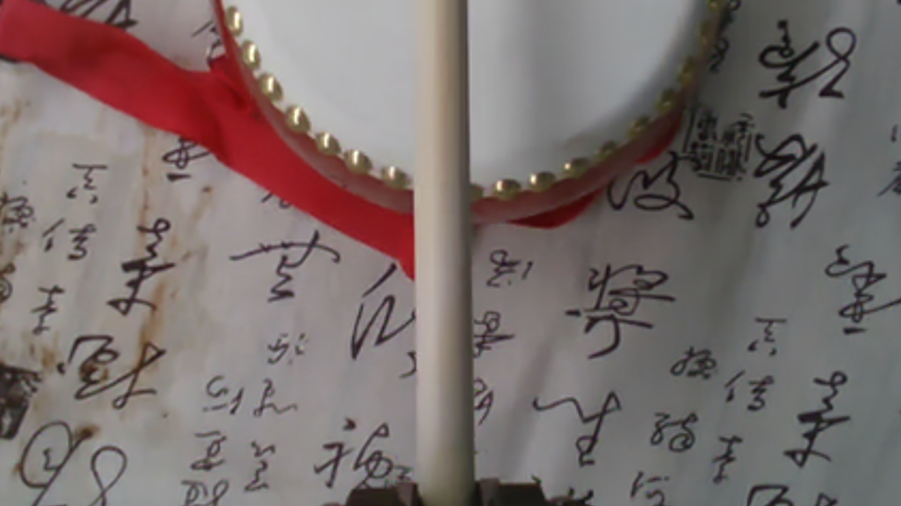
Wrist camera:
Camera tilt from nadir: 4 degrees
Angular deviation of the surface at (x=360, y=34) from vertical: 84 degrees
